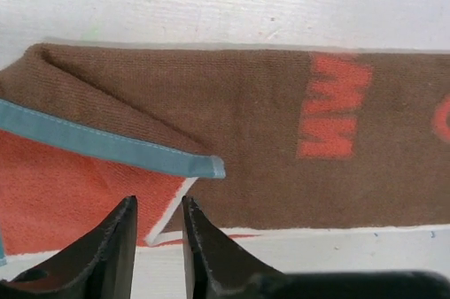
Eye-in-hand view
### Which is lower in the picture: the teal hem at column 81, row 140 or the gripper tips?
The gripper tips

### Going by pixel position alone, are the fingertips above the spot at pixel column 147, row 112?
No

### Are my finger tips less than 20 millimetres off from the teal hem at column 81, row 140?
No

